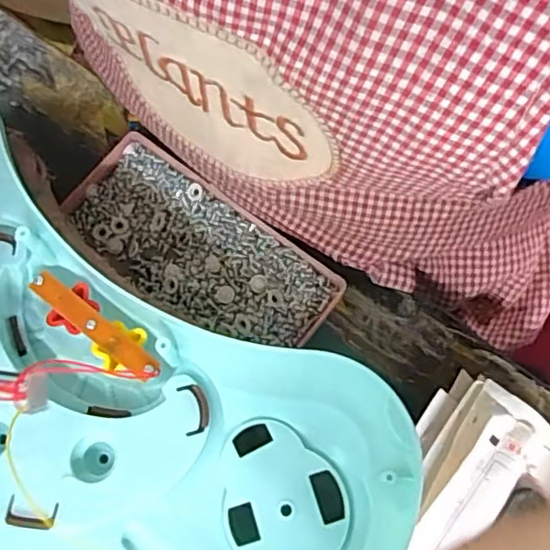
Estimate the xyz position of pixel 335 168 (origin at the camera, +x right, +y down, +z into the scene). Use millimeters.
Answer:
(23, -42, 237)

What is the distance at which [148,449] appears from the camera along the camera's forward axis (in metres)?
0.273

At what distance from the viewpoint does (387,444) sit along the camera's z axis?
10.06 inches

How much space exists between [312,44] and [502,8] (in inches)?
2.18

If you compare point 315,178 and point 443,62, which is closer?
point 443,62

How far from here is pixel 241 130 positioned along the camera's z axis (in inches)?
9.92

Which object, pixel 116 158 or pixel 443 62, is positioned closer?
pixel 443 62

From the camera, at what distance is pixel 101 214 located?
35.5cm

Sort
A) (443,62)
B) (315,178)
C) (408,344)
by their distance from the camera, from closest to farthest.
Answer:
(443,62)
(315,178)
(408,344)

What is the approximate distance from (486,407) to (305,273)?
114mm

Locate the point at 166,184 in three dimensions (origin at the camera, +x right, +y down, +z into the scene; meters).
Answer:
(-0.066, -0.054, 0.357)

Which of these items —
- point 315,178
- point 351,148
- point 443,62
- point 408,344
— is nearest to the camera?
point 443,62

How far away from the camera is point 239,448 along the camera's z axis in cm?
27.5

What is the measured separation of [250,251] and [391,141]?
0.486ft

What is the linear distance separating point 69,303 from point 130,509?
0.103 metres

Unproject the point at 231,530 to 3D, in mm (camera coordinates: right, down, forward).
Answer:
(-19, 109, 263)

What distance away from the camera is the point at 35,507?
0.264 metres

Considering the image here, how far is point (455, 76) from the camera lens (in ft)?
0.557

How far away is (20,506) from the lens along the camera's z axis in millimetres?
265

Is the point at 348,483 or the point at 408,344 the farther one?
the point at 408,344

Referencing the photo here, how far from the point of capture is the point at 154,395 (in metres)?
0.297

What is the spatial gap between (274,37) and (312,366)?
0.141 m

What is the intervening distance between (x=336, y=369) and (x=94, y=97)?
0.808 feet
